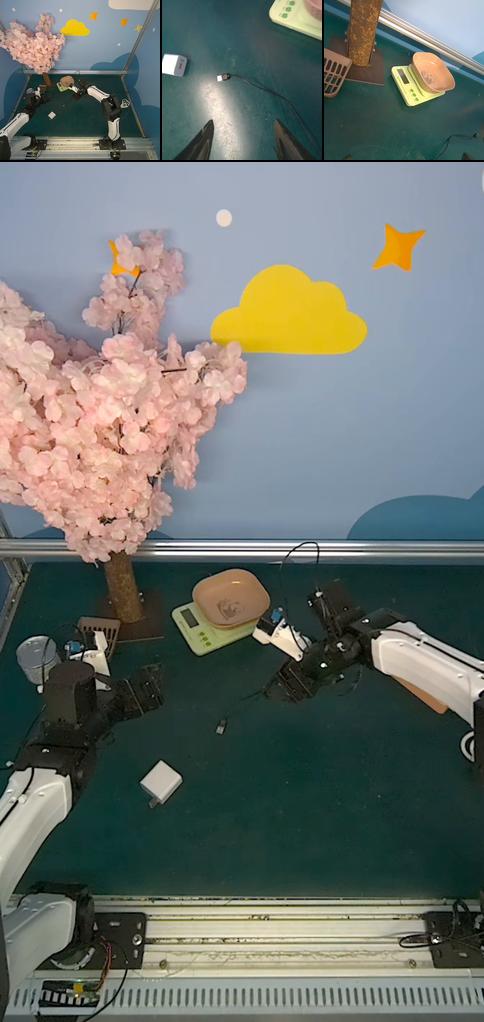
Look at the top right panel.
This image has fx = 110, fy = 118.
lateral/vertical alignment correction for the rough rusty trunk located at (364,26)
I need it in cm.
left: 8.5 cm, up: 10.3 cm
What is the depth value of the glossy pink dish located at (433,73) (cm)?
36.6 cm
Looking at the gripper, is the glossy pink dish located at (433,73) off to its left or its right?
right
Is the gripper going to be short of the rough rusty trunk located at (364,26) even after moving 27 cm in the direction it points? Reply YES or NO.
NO
